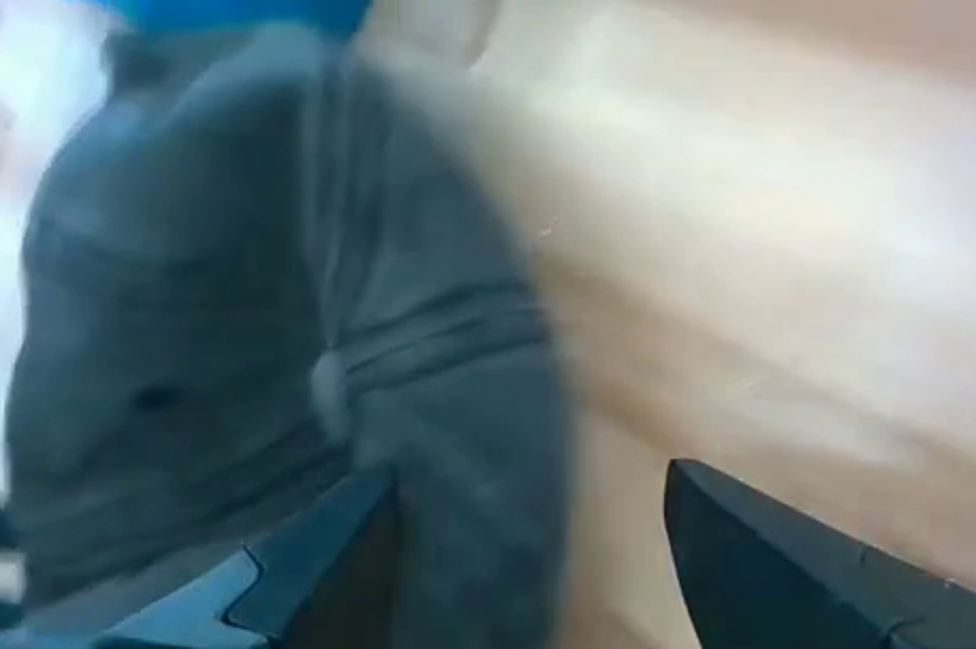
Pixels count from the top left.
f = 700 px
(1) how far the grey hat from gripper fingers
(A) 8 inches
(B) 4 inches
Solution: B
